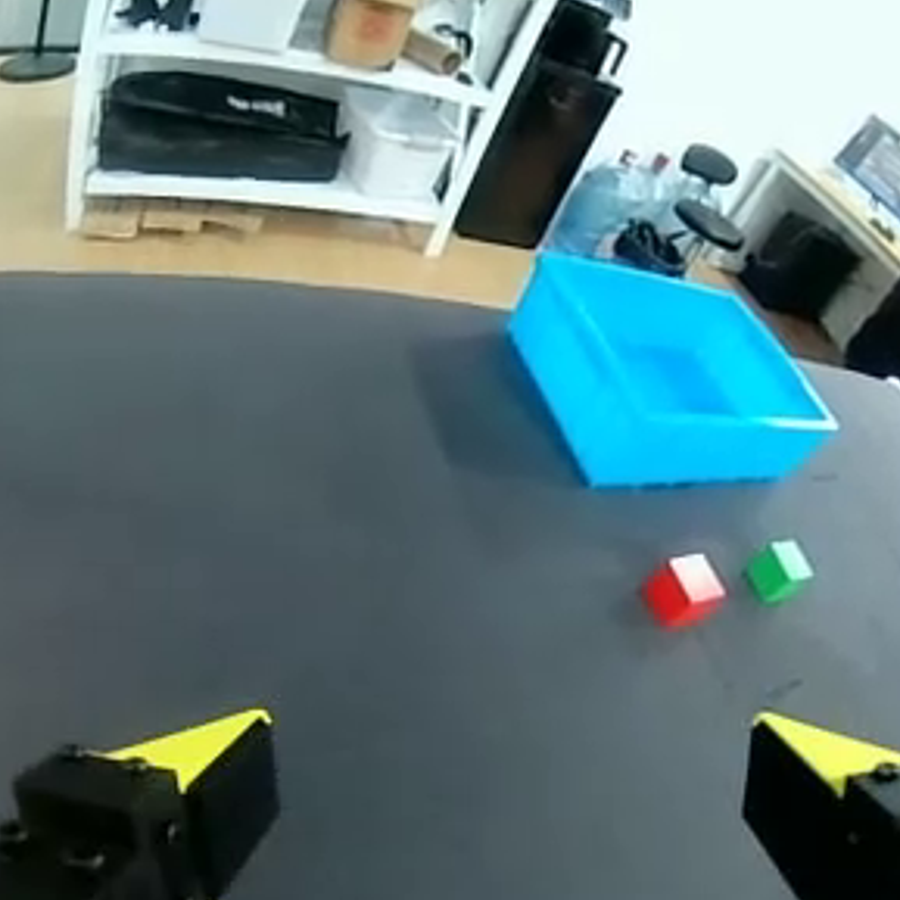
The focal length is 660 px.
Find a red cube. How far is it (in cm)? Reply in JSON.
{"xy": [683, 587], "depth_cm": 35.4}
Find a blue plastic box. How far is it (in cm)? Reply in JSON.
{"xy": [671, 390], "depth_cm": 53.3}
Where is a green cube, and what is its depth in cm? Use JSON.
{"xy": [780, 571], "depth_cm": 40.7}
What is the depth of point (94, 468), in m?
0.268
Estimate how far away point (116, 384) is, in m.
0.305
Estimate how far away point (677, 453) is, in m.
0.419
